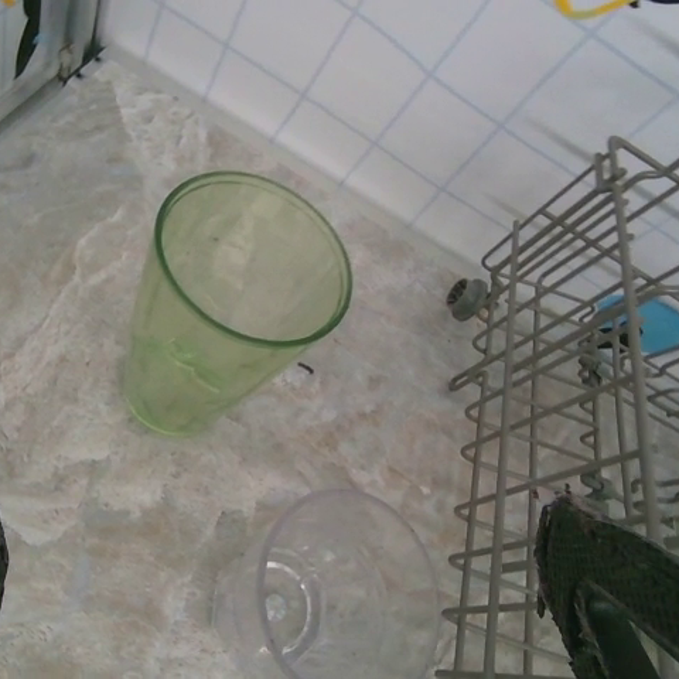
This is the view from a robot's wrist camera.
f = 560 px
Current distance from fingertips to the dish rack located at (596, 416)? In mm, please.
440 mm

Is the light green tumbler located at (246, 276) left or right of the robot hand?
left

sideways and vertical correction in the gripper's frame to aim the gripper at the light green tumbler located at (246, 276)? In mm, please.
11 mm to the left, then 23 mm down

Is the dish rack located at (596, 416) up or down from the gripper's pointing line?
down

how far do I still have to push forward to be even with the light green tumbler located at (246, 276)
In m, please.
0.184 m

